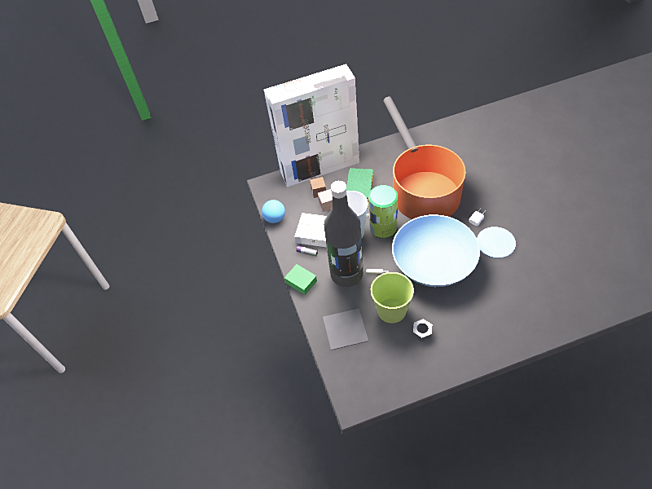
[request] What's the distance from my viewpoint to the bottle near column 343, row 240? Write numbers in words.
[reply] One hundred twenty-four centimetres.
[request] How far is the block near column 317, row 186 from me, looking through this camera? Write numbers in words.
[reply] One hundred fifty-two centimetres.
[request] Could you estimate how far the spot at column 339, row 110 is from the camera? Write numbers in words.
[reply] One hundred forty-four centimetres.
